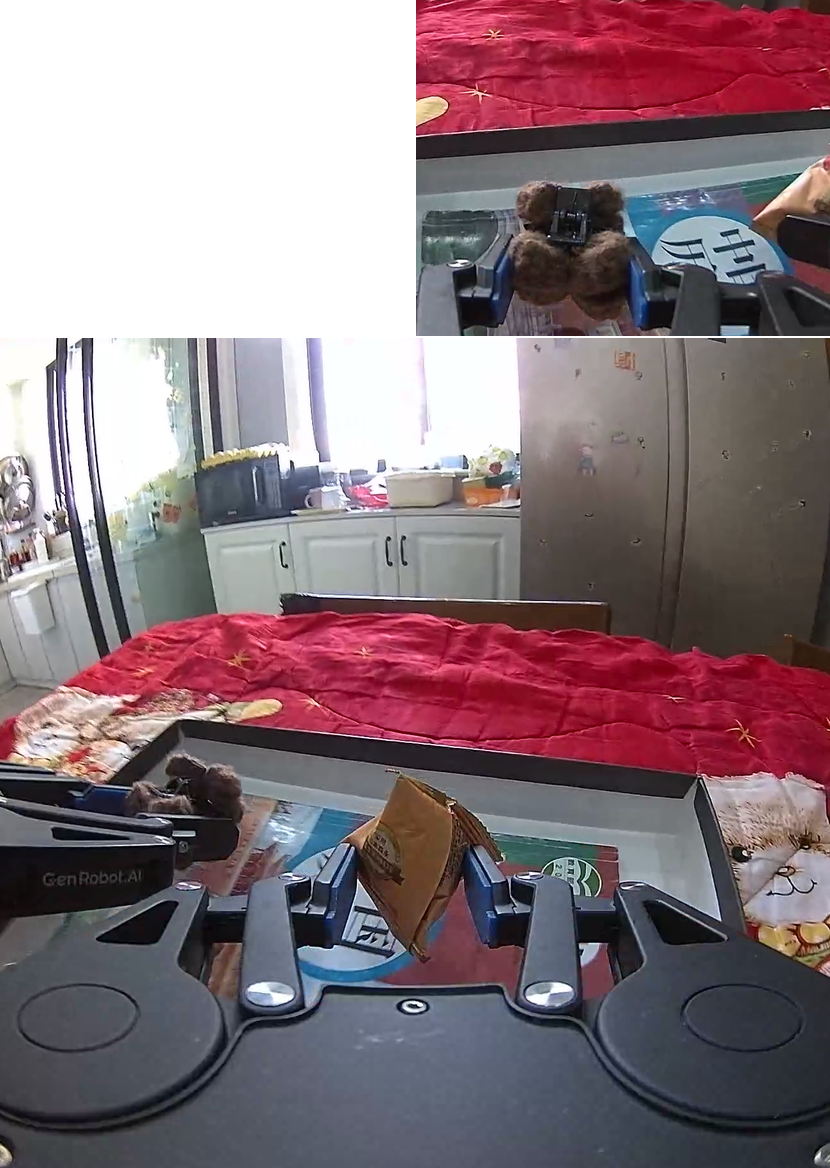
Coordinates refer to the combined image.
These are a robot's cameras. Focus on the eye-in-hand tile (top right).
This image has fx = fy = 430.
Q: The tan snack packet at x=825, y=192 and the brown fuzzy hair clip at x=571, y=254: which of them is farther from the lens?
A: The tan snack packet
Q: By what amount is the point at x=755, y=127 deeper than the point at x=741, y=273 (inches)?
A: 2.2 inches
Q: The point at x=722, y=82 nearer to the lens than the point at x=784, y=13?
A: Yes
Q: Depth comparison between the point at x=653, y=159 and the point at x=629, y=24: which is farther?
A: The point at x=629, y=24
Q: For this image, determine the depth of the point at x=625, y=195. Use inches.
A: 9.3 inches
